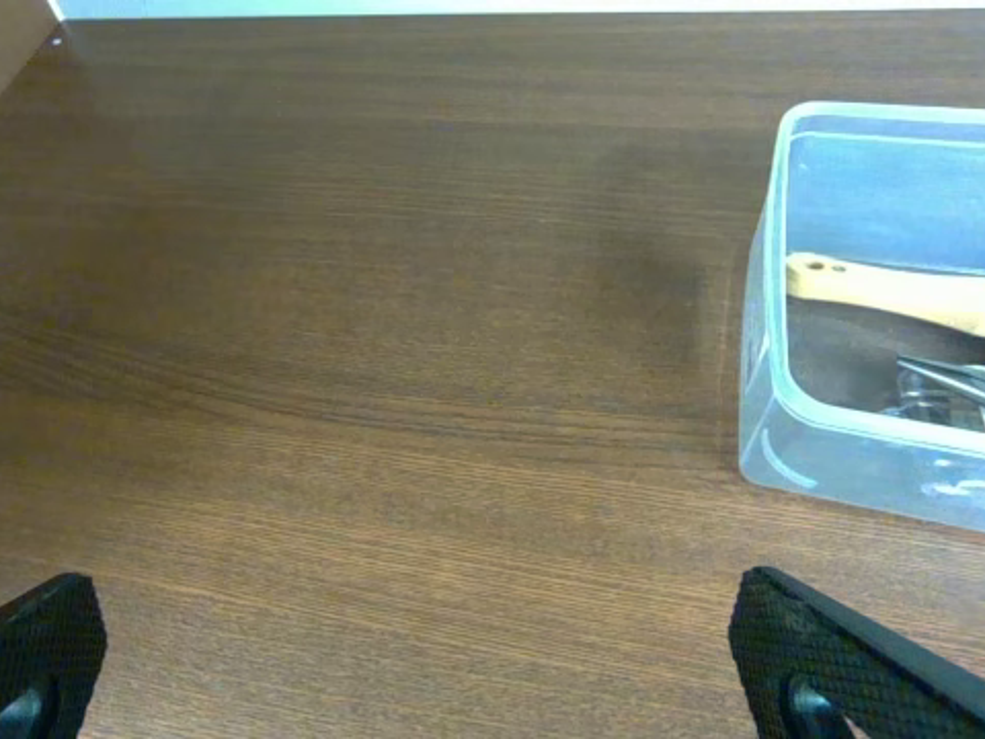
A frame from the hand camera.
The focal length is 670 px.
1. So is the container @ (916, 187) left of the fingers, or right of them?
right
2. What's the distance between the gripper's fingertips and the wooden handle? Report lengths in inches.
around 15.3 in
3. What's the camera's distance to the container? Report lengths in inches.
around 14.2 in
